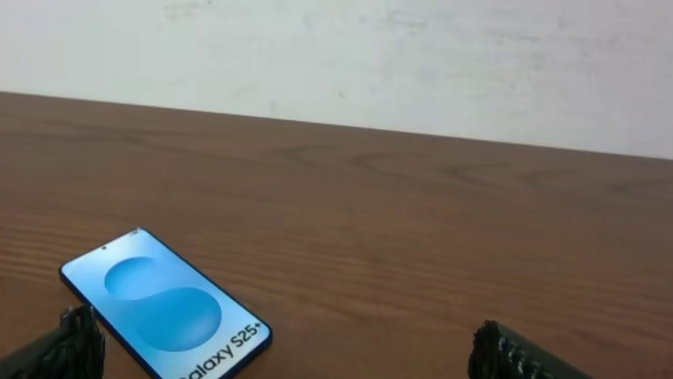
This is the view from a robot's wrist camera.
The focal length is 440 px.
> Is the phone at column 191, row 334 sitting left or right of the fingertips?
Going by the photo, left.
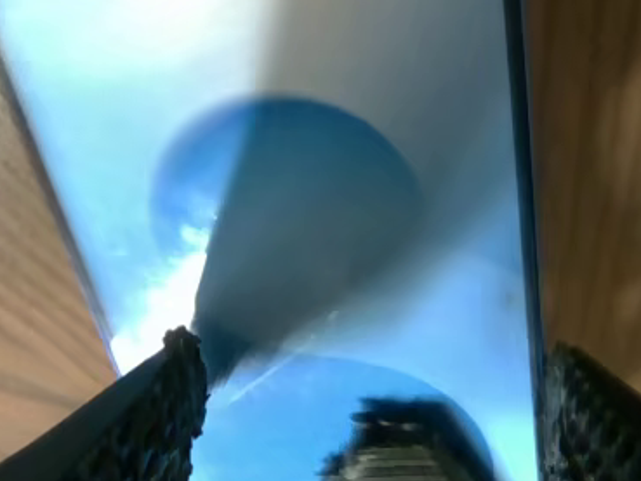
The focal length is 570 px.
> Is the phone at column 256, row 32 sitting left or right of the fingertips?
Going by the photo, left.
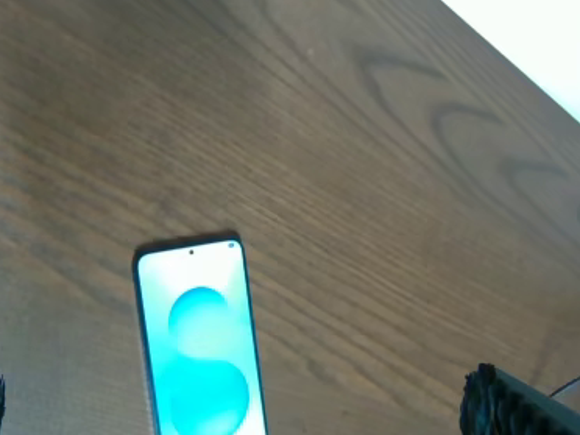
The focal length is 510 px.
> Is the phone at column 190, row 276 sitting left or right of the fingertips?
Going by the photo, left.
